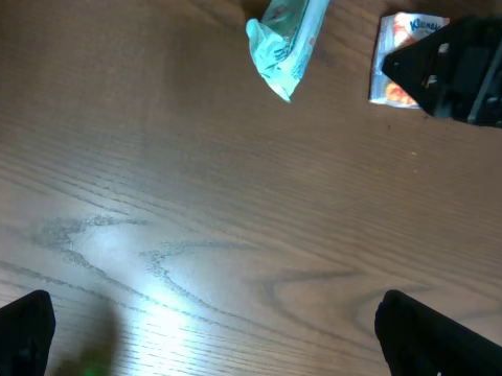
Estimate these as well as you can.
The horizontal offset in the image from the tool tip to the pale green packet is 55 mm to the right.
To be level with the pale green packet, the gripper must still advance 221 mm.
